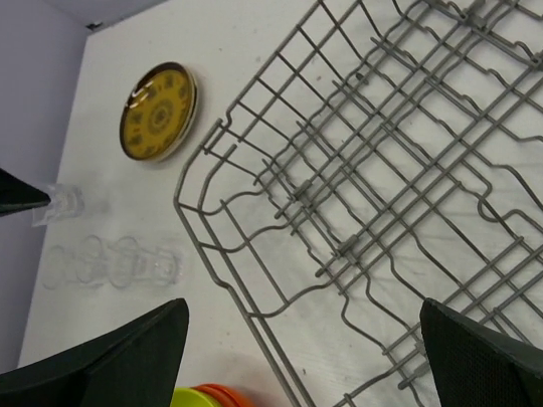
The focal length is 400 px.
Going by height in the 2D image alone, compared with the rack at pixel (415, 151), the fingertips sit lower.
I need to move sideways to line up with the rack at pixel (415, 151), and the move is 11 cm right.
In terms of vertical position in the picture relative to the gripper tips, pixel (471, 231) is further up.
